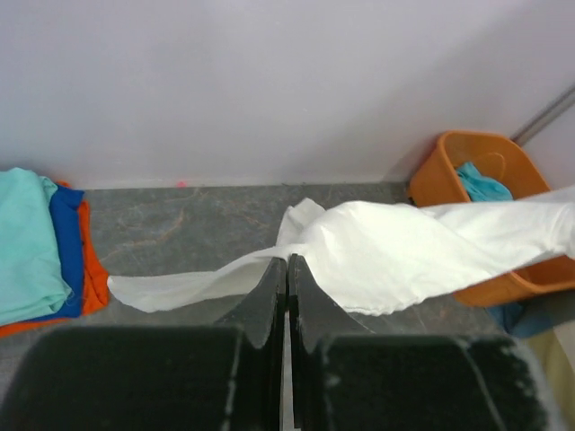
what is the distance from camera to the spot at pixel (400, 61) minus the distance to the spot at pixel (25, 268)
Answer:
~99mm.
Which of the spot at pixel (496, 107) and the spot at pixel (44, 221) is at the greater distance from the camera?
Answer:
The spot at pixel (496, 107).
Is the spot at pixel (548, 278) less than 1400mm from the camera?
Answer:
Yes.
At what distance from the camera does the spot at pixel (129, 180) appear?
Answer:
~649mm.
